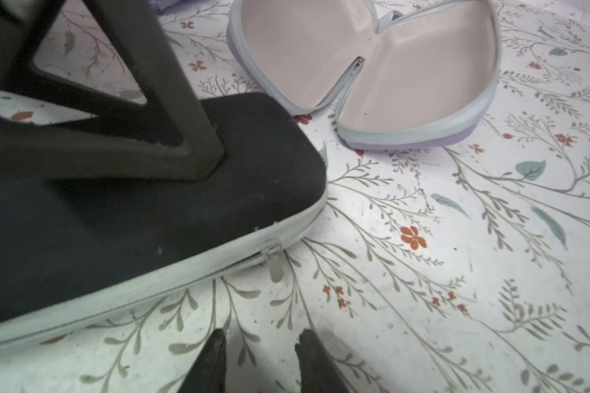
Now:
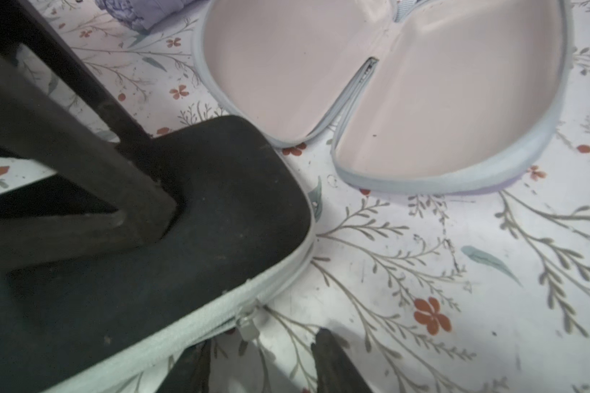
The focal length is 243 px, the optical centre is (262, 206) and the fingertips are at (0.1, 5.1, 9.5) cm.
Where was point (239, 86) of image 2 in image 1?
[263, 59]
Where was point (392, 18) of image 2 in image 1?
[374, 30]
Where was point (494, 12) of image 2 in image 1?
[448, 34]
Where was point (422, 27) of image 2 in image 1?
[396, 40]
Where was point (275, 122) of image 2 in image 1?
[293, 89]
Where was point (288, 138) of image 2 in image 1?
[303, 104]
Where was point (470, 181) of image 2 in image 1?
[441, 130]
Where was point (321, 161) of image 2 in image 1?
[325, 130]
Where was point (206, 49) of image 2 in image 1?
[243, 25]
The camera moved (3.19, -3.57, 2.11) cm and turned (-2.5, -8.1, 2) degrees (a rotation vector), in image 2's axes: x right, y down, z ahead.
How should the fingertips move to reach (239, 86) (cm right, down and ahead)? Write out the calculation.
Match in image 1: (263, 59)
Lens distortion: small
Without the rotation = (263, 59) rotated by (2.5, 8.1, -2) degrees = (293, 42)
Parallax in x = 293 - 239 = 54 px
Pixels from centre = 293 - 262 = 31 px
Depth = (focal length * move right - pixels from centre * move ahead) / parallax = (243 * 3.19 - 31 * 2.11) / 54 = (775.17 - 65.41) / 54 = 709.76 / 54 = 13.1 cm
Right of the camera ~ -1.3 cm
Down from the camera ~ -6.0 cm
Offset = (right, down, depth) - fingertips = (-1.3, -6.0, 13.1) - (0.1, 5.1, 9.5) = (-1.4, -11.1, 3.6) cm
Between the fingers? no
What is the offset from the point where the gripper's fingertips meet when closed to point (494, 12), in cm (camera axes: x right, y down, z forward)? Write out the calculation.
Match in image 1: (448, 34)
Lens distortion: small, but non-square pixels can throw off triangulation
Depth ~ 15.9 cm
Right of the camera ~ 15.3 cm
Down from the camera ~ -11.9 cm
Offset = (right, down, depth) - fingertips = (15.3, -11.9, 15.9) - (0.1, 5.1, 9.5) = (15.2, -17.0, 6.4) cm
Between the fingers? no
